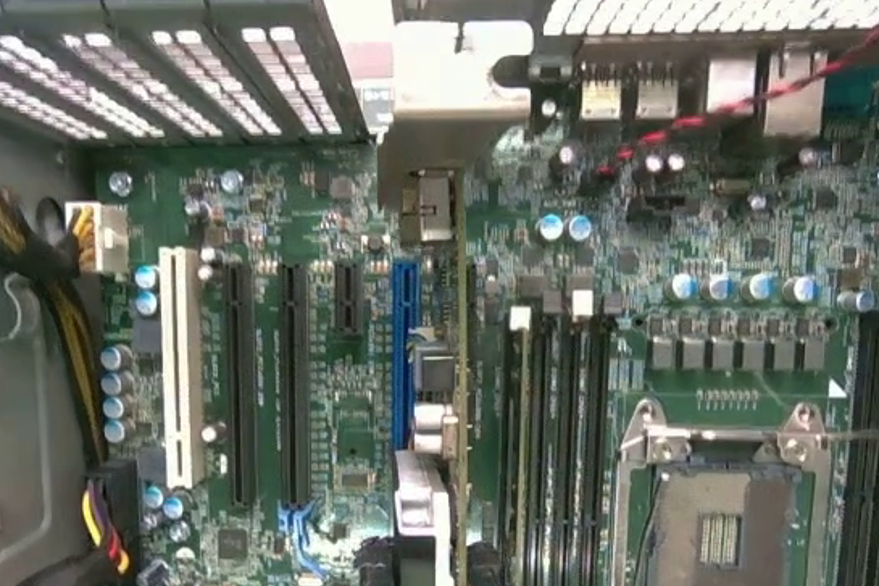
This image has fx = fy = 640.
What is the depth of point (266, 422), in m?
0.238
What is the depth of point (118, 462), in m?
0.237
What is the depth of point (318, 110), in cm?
19.1
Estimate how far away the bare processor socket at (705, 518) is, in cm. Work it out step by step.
True span ≈ 7.8 cm
Endpoints: (611, 508), (826, 531)
Span in pixels = √((826 − 611)² + (531 − 508)²) = 216 px
Depth = focal length × true span / span in pixels = 640 × 7.8 / 216 = 23.1 cm
